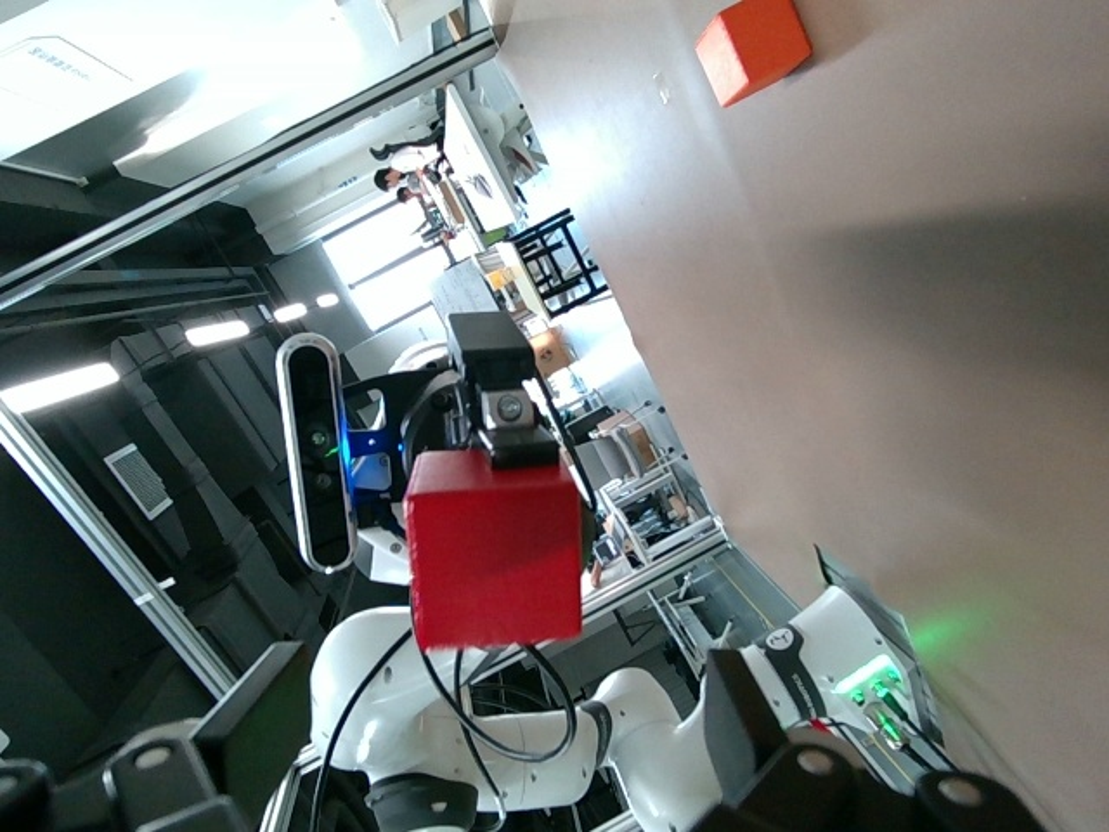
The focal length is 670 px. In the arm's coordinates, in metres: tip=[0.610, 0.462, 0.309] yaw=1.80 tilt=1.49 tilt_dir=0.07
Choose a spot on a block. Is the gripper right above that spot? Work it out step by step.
Block: at (494, 546)
Going straight down, the gripper lands: right of the image
Offset right in the image ≈ -0.021 m
Offset up in the image ≈ -0.083 m
Image right, in the arm's axes = (cos(yaw), sin(yaw)) = (cos(1.80), sin(1.80)) = (-0.227, 0.974)
Image up, in the arm's axes = (-sin(yaw), cos(yaw)) = (-0.974, -0.227)
Move = offset right * image right + offset up * image up = -0.021 * (-0.227, 0.974) + (-0.083) * (-0.974, -0.227) = (0.086, -0.002) m
Goal = tip + move = (0.610, 0.462) + (0.086, -0.002) = (0.696, 0.460) m
Length of the move = sqrt(0.086^2 + (-0.002)^2) = 0.086 m
Lined up (within 0.02 m)? 0.086 >= 0.02, so no
